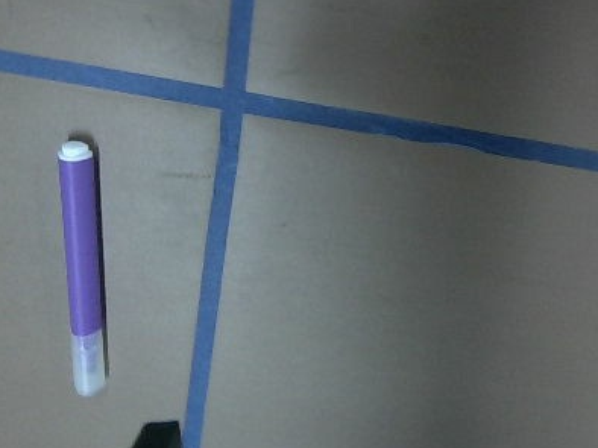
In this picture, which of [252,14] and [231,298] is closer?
[252,14]

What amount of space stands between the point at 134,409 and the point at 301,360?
0.085 metres

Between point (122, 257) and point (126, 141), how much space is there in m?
0.053

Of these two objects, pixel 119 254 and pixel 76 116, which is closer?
pixel 76 116

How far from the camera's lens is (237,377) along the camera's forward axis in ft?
1.107

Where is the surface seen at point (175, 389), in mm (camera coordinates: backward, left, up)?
(-341, 58, -78)

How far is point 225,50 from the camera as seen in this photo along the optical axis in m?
0.271

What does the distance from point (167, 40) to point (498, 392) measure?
0.221 m

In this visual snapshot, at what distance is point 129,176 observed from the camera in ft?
0.963

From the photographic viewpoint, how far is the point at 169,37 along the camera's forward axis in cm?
26.9

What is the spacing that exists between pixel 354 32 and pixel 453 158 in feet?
0.217

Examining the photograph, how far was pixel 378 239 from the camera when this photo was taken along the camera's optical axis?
0.303m

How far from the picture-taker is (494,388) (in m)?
0.337

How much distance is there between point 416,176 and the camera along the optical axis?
290 millimetres

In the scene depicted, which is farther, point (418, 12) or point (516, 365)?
point (516, 365)

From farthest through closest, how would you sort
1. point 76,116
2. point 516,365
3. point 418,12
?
point 516,365 > point 76,116 > point 418,12

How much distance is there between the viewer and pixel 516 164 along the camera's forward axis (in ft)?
0.940

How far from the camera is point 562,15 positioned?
0.260 m

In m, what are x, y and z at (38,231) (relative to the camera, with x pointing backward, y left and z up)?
(-0.307, 0.111, -0.003)

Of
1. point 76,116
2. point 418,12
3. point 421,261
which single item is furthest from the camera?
point 421,261

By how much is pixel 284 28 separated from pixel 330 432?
7.74 inches

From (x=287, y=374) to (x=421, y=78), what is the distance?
0.152m

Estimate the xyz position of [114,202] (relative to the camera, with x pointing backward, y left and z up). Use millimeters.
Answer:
(-299, 77, 9)
